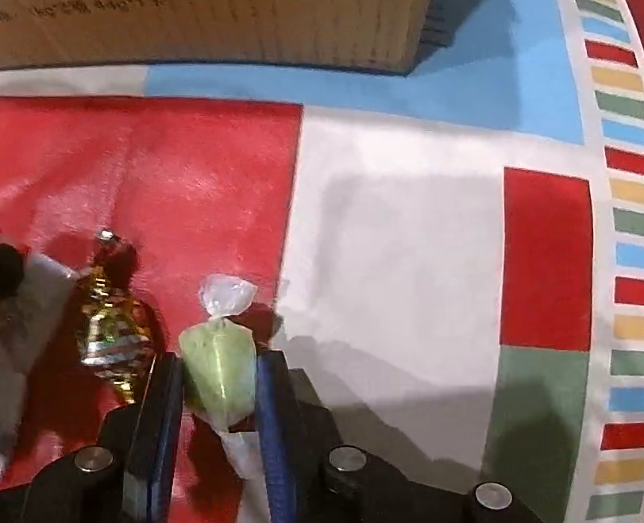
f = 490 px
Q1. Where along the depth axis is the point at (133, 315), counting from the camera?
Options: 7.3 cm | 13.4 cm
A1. 13.4 cm

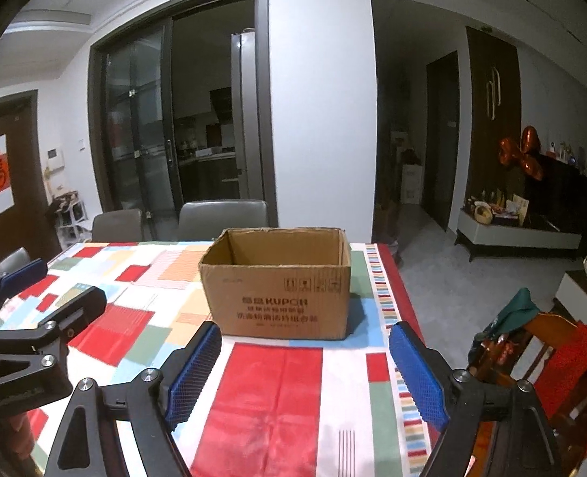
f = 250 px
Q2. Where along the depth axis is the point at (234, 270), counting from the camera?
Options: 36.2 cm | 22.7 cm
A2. 36.2 cm

